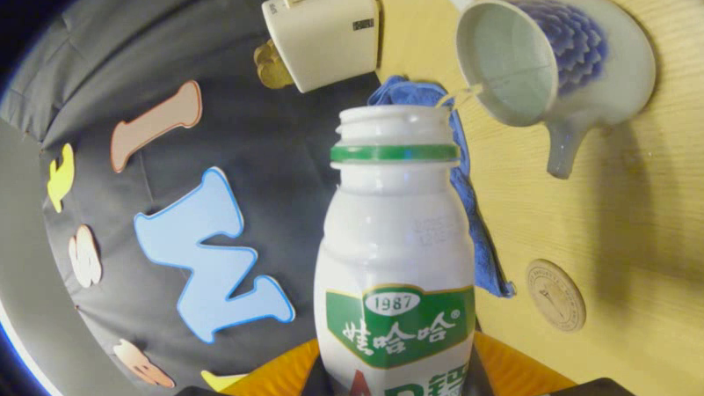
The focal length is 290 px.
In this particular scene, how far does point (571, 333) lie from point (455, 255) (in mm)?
268

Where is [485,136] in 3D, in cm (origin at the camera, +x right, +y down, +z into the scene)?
(13.2, -7.2, 25.3)

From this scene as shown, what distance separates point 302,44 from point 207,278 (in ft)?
1.807

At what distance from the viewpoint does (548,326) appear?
9.47 inches

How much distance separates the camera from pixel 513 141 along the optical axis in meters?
0.210

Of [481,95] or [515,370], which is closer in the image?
[515,370]

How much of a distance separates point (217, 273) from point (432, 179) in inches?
23.51

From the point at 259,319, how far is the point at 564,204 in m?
0.595

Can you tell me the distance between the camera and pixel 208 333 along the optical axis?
0.541 metres

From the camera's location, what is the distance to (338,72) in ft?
1.527

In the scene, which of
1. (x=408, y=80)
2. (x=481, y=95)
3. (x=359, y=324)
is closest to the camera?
(x=359, y=324)

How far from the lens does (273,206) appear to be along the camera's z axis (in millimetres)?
562

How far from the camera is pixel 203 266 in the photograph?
0.549 metres

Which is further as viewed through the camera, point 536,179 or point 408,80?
point 408,80

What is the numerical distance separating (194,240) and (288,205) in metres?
0.242

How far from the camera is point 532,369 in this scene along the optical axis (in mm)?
71

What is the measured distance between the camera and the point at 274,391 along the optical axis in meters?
0.076

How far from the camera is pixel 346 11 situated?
333mm

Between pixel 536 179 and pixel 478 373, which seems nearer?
pixel 478 373

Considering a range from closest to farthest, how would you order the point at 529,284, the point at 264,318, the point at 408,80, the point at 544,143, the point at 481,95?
the point at 481,95, the point at 544,143, the point at 529,284, the point at 408,80, the point at 264,318

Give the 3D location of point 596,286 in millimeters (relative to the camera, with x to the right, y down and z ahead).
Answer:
(193, 79, 150)

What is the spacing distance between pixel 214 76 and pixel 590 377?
91.5 centimetres

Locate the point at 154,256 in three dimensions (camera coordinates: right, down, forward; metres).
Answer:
(-0.501, 0.151, 0.560)
